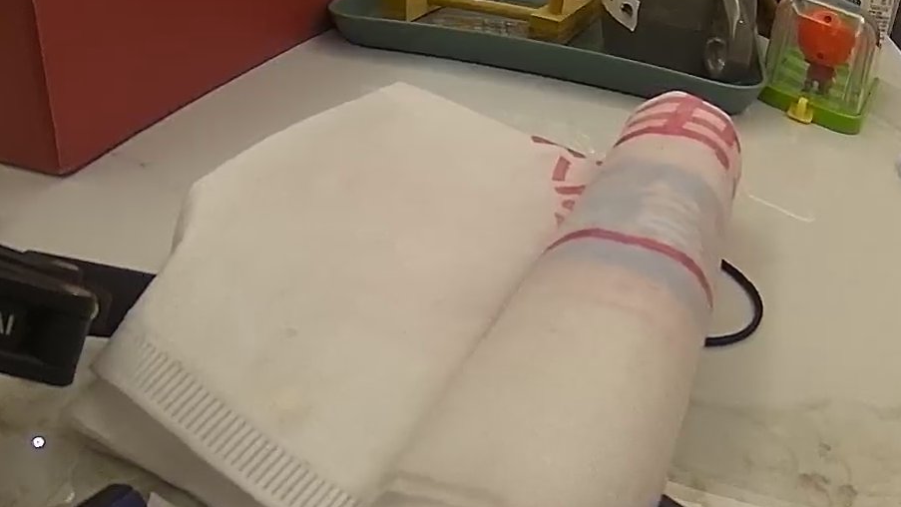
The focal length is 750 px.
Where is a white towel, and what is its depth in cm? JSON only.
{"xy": [523, 494], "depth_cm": 11.6}
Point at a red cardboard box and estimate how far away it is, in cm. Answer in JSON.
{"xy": [30, 26], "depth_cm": 23.2}
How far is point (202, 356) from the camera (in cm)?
16.1
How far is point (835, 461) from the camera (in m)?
0.17
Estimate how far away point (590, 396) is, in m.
0.13
